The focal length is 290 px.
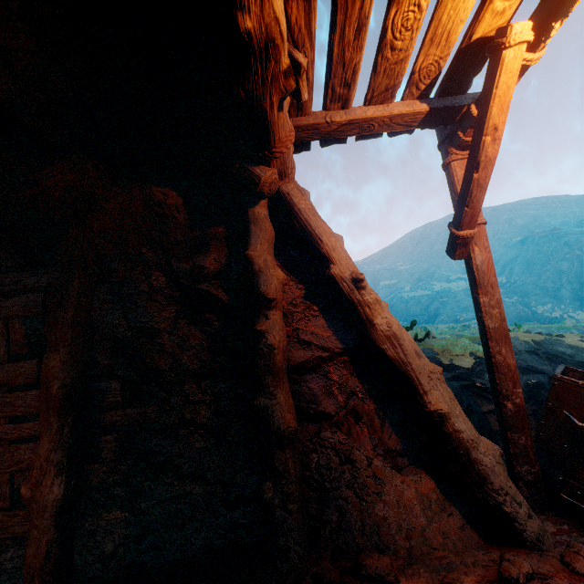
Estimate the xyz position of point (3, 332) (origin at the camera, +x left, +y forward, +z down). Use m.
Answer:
(3.12, 3.16, 0.44)

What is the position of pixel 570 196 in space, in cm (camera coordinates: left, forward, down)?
(-6808, 7131, -2329)

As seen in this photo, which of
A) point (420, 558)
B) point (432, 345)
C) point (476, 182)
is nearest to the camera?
point (420, 558)

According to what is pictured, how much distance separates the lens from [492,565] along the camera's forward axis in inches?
90.9

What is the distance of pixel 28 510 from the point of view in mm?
2438

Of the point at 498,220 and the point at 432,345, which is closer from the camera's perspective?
the point at 432,345

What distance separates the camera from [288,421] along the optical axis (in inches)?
109

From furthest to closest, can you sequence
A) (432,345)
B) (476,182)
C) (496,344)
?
(432,345) → (496,344) → (476,182)

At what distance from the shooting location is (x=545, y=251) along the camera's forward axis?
49594 millimetres

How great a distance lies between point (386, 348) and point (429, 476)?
1.32 metres

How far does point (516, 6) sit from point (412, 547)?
4701 mm

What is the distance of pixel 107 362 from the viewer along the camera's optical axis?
11.3 ft

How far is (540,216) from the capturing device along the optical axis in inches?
2655

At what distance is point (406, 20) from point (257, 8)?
1.46 meters

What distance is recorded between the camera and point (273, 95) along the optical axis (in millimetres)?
2408

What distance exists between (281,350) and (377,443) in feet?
4.49

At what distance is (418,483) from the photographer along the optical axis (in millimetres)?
2836

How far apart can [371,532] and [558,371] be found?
107 inches

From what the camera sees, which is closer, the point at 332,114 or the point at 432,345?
the point at 332,114

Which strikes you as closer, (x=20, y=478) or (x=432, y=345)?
(x=20, y=478)

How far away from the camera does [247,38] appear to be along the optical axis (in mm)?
1916

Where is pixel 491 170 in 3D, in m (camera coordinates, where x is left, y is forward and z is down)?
(-2.04, 2.99, -1.25)

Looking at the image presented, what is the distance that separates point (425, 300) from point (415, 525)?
5513cm
